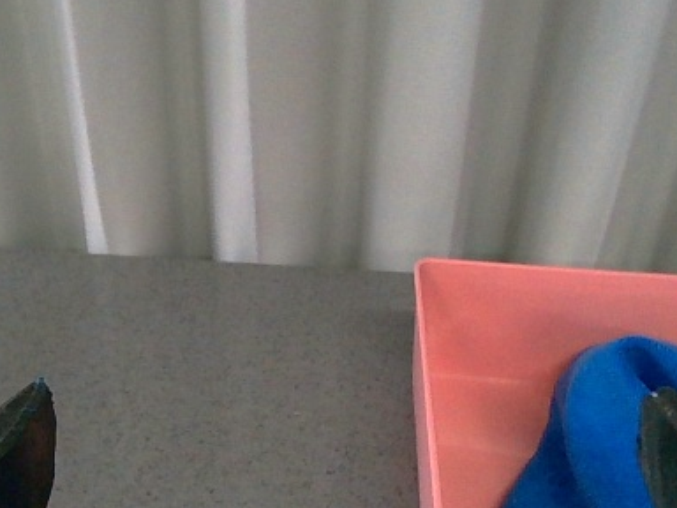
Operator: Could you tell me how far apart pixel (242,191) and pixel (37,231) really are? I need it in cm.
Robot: Close to 25 cm.
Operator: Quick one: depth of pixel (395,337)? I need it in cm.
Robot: Around 62 cm.
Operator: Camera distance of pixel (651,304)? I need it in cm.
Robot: I'd say 54 cm.
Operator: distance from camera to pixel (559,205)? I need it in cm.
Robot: About 68 cm.
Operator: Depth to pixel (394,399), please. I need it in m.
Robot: That's 0.54 m.
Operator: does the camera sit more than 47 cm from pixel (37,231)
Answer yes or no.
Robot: Yes.
